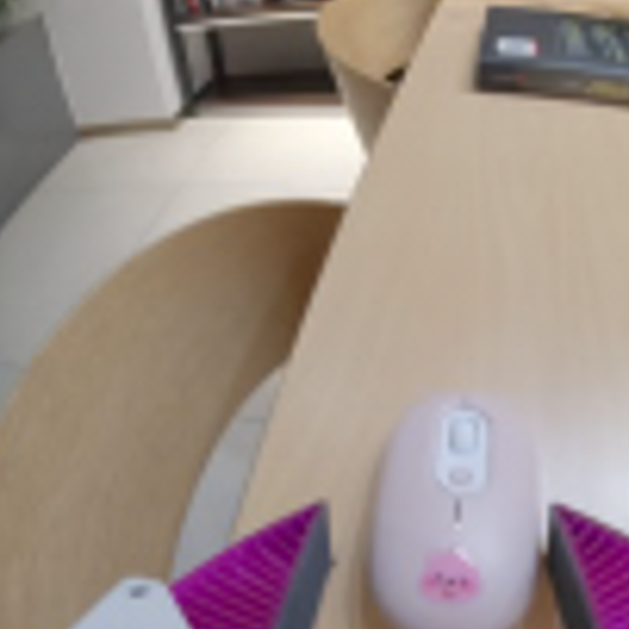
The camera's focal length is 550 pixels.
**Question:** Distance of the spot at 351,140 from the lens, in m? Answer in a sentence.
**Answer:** The camera is separated from the spot at 351,140 by 1.95 meters.

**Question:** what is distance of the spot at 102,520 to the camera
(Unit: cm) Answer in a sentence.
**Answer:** From the viewpoint of this photo, the spot at 102,520 is 33 centimeters away.

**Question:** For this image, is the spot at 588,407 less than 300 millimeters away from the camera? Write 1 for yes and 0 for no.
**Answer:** 1

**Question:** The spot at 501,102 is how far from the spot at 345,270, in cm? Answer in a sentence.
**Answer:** The segment joining the spot at 345,270 and the spot at 501,102 has a length of 23 centimeters.

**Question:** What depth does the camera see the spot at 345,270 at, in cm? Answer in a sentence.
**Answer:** The spot at 345,270 has a depth from the camera of 31 centimeters.

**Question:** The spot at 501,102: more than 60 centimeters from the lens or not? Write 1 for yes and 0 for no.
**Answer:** 0

